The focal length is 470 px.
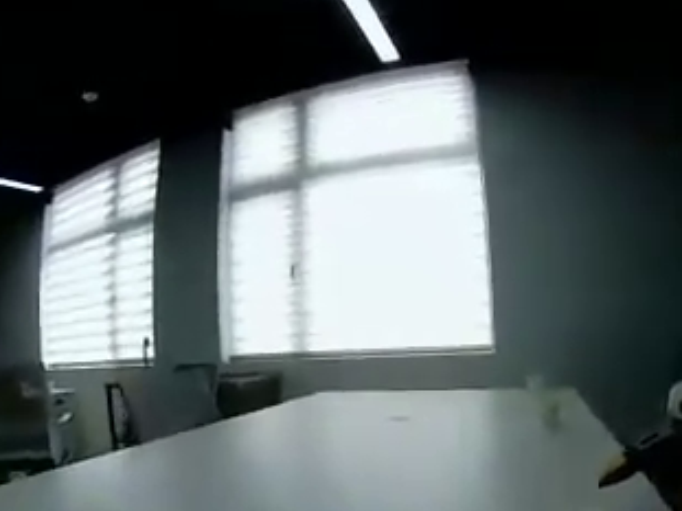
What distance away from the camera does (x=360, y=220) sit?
109.28 inches

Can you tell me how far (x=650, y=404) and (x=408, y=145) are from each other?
1.999m

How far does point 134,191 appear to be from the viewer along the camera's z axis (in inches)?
139.57

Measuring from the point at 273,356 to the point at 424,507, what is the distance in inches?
92.97

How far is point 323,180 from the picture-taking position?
9.544 ft

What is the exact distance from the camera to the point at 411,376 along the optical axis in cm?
250.0

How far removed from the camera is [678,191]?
2.004m

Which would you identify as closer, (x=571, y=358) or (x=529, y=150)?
(x=571, y=358)

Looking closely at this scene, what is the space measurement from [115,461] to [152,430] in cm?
54.6

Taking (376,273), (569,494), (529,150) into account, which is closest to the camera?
(569,494)

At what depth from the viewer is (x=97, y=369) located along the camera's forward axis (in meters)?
3.445

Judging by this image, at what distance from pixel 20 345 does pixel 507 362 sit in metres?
4.441

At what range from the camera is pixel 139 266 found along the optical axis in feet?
11.182

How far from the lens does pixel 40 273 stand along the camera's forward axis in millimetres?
3883

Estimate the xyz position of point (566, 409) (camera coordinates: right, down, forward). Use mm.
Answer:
(674, 445, 1219)

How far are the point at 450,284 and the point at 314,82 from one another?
161.4 centimetres

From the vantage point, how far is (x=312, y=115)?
301.5 cm

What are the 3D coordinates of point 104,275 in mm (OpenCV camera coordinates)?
(-2002, 68, 3577)

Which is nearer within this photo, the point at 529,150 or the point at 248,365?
the point at 529,150

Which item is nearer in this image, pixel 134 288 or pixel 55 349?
pixel 134 288

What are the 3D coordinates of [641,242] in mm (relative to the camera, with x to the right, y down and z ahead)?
(1540, -139, 2070)

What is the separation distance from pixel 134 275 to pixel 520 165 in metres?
2.841

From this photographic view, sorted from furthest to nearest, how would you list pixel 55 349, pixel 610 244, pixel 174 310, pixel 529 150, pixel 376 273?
1. pixel 55 349
2. pixel 174 310
3. pixel 376 273
4. pixel 529 150
5. pixel 610 244
